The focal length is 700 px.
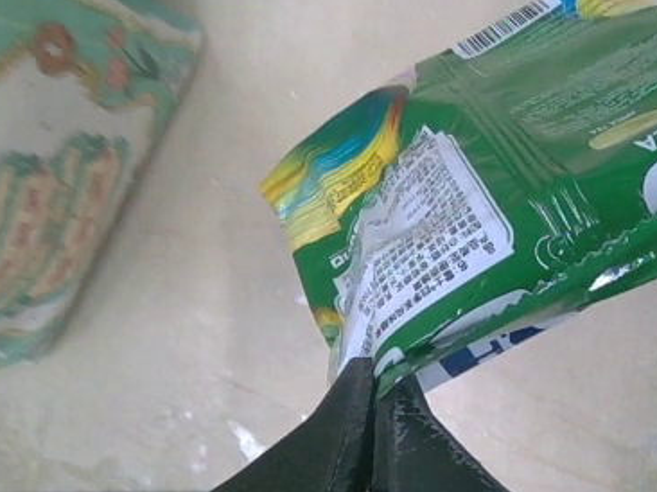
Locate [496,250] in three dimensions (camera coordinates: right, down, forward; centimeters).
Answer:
(3.1, 0.1, 12.6)

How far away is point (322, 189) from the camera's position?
0.22 meters

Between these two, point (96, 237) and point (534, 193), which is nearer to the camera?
point (534, 193)

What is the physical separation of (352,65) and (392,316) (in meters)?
0.26

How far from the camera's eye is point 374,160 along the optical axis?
20.1 cm

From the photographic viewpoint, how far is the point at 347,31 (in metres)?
0.37

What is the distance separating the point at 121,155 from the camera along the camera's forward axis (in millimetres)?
332

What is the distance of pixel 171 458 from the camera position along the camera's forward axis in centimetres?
39.9

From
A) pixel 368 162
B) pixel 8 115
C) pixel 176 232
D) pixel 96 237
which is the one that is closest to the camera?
pixel 368 162

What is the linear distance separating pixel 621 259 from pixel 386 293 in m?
0.05

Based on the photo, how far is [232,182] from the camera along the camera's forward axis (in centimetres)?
38.2

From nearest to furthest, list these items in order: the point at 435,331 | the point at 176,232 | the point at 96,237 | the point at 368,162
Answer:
the point at 435,331
the point at 368,162
the point at 96,237
the point at 176,232

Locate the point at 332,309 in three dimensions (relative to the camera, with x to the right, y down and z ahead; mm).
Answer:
(2, 17, 186)

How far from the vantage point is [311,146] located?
234 mm

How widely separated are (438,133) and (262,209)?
21.4 centimetres

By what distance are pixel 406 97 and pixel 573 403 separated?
0.735 feet

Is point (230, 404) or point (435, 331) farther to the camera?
point (230, 404)

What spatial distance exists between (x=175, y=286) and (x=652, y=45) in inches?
11.41

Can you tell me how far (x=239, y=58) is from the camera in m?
0.38

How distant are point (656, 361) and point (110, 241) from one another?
0.30 metres

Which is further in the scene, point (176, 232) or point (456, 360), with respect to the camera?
point (176, 232)

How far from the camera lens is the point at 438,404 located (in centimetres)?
36.9

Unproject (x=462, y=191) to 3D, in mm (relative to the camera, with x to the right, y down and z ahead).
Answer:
(28, -12, 146)
